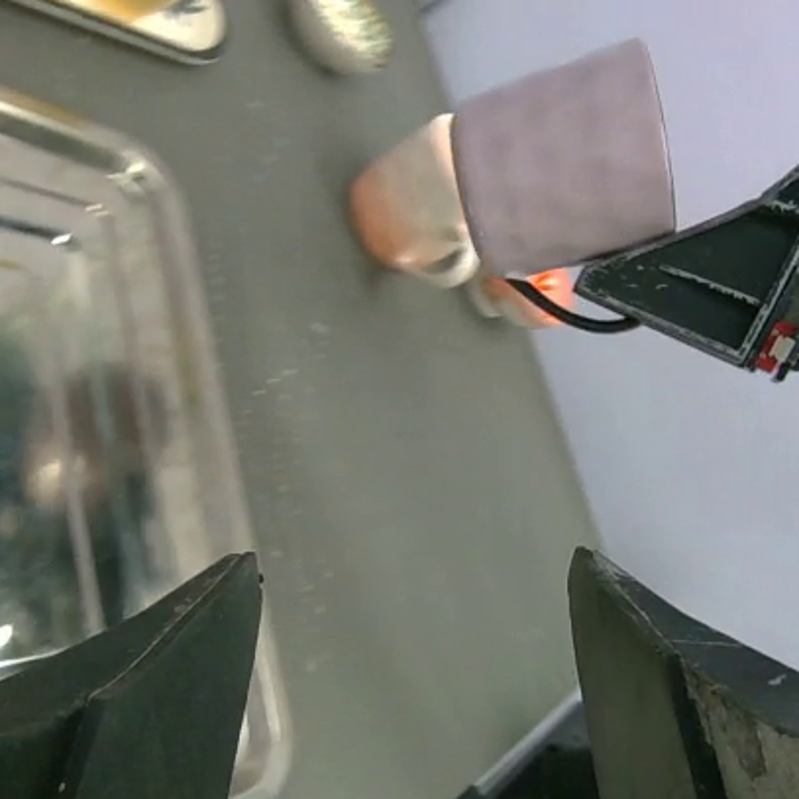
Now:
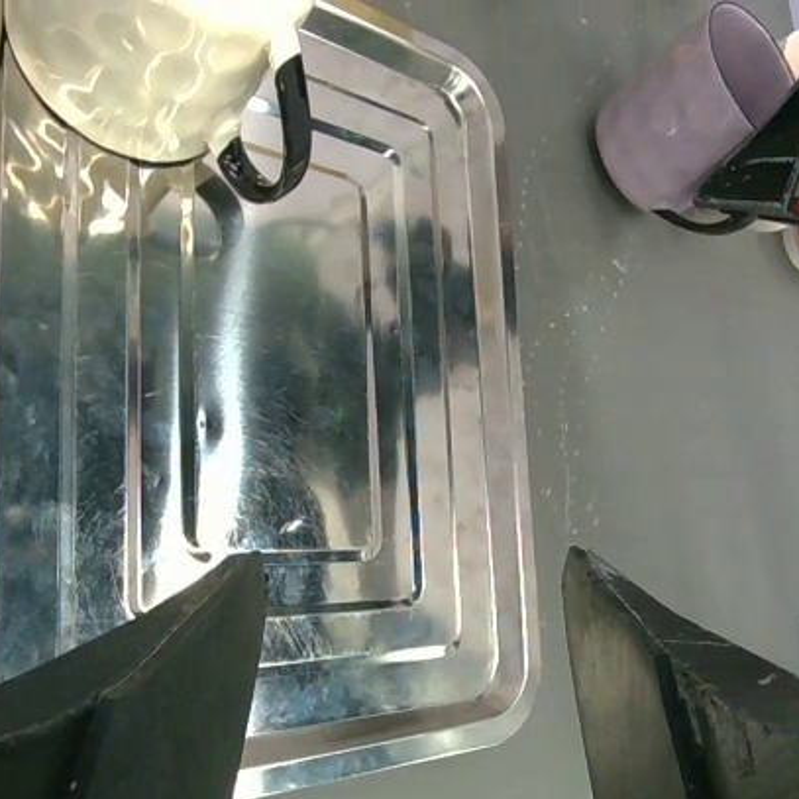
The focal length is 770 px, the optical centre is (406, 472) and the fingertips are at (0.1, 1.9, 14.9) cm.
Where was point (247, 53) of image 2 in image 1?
out of view
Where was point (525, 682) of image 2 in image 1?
[273, 750]
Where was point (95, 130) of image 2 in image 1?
out of view
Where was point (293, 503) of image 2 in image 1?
out of view
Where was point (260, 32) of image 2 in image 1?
out of view
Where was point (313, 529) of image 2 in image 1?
[20, 636]
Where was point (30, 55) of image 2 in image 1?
out of view
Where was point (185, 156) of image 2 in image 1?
out of view
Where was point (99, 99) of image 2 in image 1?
out of view
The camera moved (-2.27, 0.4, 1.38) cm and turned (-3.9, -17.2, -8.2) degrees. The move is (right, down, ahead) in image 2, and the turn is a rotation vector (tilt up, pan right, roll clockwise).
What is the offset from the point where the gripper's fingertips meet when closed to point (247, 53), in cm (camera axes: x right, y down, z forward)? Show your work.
In image 1: out of view, so can't triangulate
Depth ≈ 24.2 cm
Right of the camera ≈ -5.1 cm
Down from the camera ≈ -13.3 cm
From the fingertips = (right, down, depth) - fingertips = (-5.1, -13.3, 24.2) - (0.1, 1.9, 14.9) = (-5.2, -15.2, 9.3) cm
Between the fingers? no
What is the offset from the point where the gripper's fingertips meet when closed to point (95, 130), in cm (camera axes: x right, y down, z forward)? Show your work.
In image 1: out of view, so can't triangulate
Depth ≈ 28.1 cm
Right of the camera ≈ -11.5 cm
Down from the camera ≈ -12.6 cm
From the fingertips = (right, down, depth) - fingertips = (-11.5, -12.6, 28.1) - (0.1, 1.9, 14.9) = (-11.6, -14.5, 13.2) cm
Between the fingers? no
